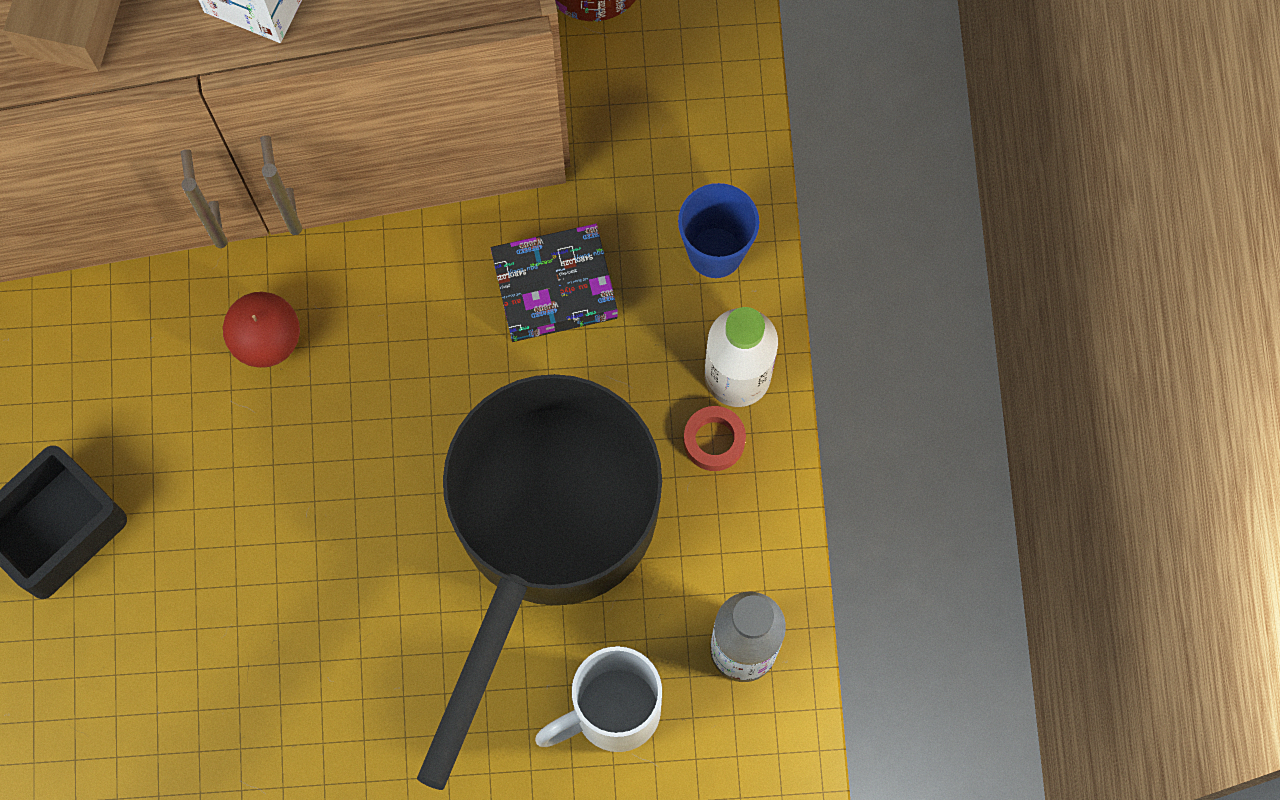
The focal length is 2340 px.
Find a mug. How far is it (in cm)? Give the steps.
Position in the image: (611, 702)
Endpoints: (596, 745), (603, 649)
Apparent size = √((603 − 596)² + (745 − 649)²) = 96 px
Real size ≈ 7.2 cm
Depth = focal length × real size ÷ apparent size = 2340 × 7.2 ÷ 96 = 175.5 cm
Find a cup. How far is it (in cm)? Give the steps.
Position in the image: (718, 228)
Endpoints: (706, 185), (734, 269)
Apparent size = √((734 − 706)² + (269 − 185)²) = 89 px
Real size ≈ 7.2 cm
Depth = focal length × real size ÷ apparent size = 2340 × 7.2 ÷ 89 = 189.3 cm
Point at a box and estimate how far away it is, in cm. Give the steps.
Position in the image: (554, 282)
Endpoints: (501, 294), (607, 270)
Apparent size = √((607 − 501)² + (294 − 270)²) = 109 px
Real size ≈ 8.9 cm
Depth = focal length × real size ÷ apparent size = 2340 × 8.9 ÷ 109 = 191.1 cm
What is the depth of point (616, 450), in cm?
190.8
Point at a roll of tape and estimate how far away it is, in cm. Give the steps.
Position in the image: (716, 417)
Endpoints: (715, 406), (715, 470)
Apparent size = 470 − 406 = 64 px
Real size ≈ 5.3 cm
Depth = focal length × real size ÷ apparent size = 2340 × 5.3 ÷ 64 = 193.8 cm
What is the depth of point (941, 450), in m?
2.680
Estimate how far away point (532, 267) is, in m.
1.919
